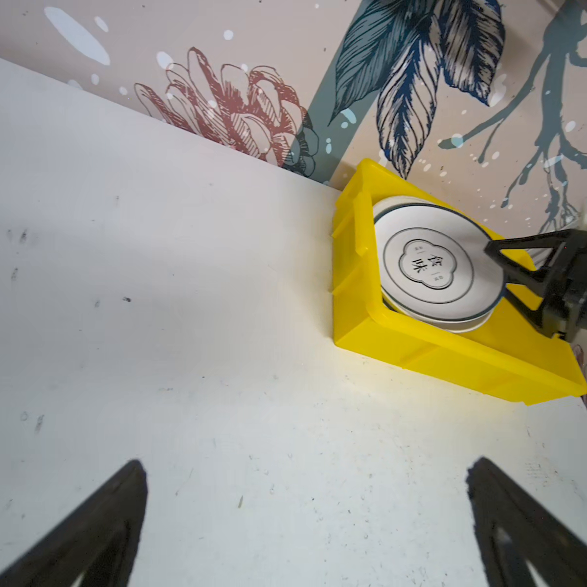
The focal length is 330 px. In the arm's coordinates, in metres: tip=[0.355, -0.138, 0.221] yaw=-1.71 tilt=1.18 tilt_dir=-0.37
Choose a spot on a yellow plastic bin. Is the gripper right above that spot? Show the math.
Yellow plastic bin: at (502, 359)
Going straight down, the gripper lands at: (163, 526)
Gap right in the picture ≈ 0.318 m
Gap up in the picture ≈ 0.150 m
Picture right, in the arm's axes = (cos(yaw), sin(yaw)) = (cos(-1.71), sin(-1.71)) = (-0.139, -0.990)
Picture up, in the arm's axes = (-sin(yaw), cos(yaw)) = (0.990, -0.139)
Move = gap right · picture right + gap up · picture up = 0.318 · (-0.139, -0.990) + 0.150 · (0.990, -0.139) = (0.104, -0.336) m
Target = tip + move = (0.355, -0.138) + (0.104, -0.336) = (0.459, -0.474) m
Length of the move = √(0.104² + (-0.336)²) = 0.352 m
Lined up (within 0.02 m)? 0.352 ≥ 0.02, so no
